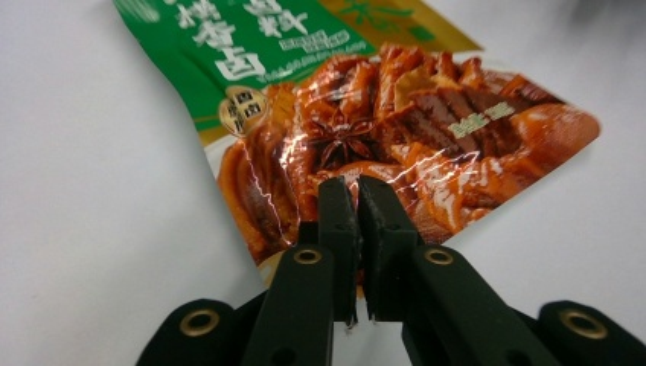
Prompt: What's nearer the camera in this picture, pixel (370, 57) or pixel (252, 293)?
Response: Pixel (252, 293)

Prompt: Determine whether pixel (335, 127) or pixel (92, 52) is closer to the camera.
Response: Pixel (335, 127)

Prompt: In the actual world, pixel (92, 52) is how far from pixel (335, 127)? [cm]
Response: 14.9 centimeters

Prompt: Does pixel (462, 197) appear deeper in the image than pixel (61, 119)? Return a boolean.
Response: False

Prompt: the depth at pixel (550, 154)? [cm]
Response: 15.0 centimeters

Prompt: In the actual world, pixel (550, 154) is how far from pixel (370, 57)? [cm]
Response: 9.7 centimeters

